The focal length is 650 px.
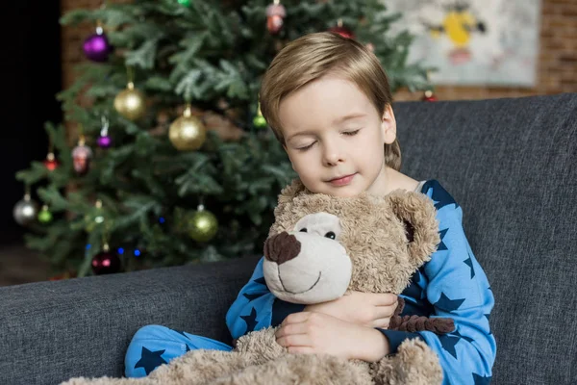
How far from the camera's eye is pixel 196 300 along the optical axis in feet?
4.46

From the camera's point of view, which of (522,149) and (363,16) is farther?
(363,16)

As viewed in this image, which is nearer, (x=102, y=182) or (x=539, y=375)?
(x=539, y=375)

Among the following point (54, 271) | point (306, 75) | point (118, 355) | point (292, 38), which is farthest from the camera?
point (54, 271)

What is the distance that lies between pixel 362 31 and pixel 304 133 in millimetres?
1439

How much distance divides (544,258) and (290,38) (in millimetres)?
1425

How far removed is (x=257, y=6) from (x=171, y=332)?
136 cm

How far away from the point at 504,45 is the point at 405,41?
270 cm

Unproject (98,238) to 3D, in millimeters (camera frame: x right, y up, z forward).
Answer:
(-710, -171, 2430)

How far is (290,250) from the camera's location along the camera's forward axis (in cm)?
92

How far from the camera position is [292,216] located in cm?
106

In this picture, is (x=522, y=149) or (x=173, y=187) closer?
(x=522, y=149)

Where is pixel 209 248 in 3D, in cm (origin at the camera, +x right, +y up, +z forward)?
(-28, -20, 229)

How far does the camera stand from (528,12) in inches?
196

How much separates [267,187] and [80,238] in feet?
3.36

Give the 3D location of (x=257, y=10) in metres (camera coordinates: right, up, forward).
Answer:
(-0.11, 0.62, 2.20)

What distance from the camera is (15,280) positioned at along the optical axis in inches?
172

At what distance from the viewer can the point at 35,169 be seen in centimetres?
273

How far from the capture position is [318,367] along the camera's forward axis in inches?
34.9

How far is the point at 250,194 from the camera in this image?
91.6 inches

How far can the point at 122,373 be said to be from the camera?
4.07 feet

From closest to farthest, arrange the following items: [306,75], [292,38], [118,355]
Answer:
[306,75] < [118,355] < [292,38]

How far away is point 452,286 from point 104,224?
5.27ft
